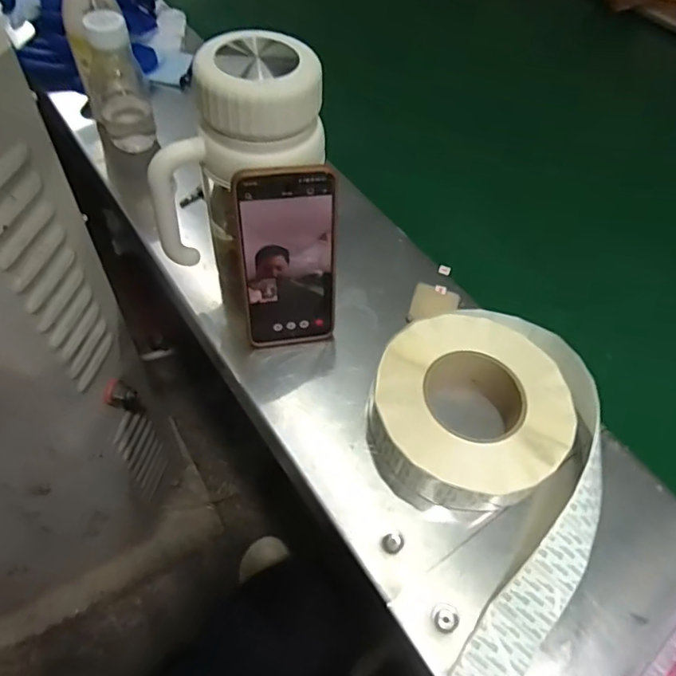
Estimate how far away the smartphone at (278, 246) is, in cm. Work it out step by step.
Edge pixels: (284, 168), (297, 343)
Physical span parallel to the image plane ≈ 14.1 cm
Span in the image = √((297 - 284)² + (343 - 168)²) = 175 px
Focal length ≈ 520 px
Distance = focal length · physical span / span in the image = 520 · 14.1 / 175 = 41.9 cm
